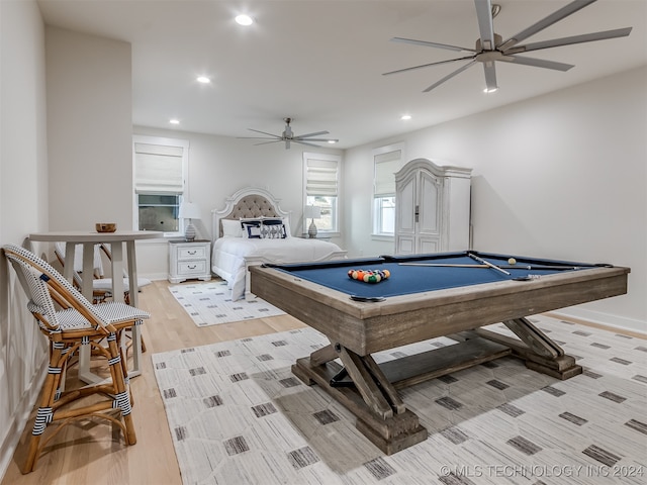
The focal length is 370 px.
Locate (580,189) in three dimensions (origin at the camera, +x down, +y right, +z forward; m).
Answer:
(-0.59, 2.86, 4.09)

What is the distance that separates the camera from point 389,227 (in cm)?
711

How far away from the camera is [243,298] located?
193 inches

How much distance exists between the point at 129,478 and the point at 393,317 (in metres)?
1.31

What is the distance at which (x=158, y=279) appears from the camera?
20.7 feet

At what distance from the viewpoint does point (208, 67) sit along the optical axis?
3.67m

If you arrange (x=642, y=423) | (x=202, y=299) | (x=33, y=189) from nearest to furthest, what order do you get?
(x=642, y=423) < (x=33, y=189) < (x=202, y=299)

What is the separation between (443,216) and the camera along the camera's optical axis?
5.05 meters

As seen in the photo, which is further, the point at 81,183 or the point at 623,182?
the point at 623,182

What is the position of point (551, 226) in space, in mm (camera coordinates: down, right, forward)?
(-187, 2715, 4375)

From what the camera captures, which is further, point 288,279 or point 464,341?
point 464,341

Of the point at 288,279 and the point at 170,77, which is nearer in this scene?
the point at 288,279

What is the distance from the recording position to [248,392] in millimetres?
2348

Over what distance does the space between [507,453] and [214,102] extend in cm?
477

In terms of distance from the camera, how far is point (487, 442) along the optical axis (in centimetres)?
183

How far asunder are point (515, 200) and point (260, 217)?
4257mm

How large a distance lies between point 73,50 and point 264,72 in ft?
5.43

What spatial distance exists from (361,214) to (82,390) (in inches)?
246

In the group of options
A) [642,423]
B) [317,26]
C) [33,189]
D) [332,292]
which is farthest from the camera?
[317,26]

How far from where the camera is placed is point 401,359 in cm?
262

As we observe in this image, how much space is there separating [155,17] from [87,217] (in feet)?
5.52

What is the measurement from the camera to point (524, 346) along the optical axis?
9.52ft

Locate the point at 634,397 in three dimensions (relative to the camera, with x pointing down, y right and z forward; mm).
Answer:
(969, 1941, 2293)
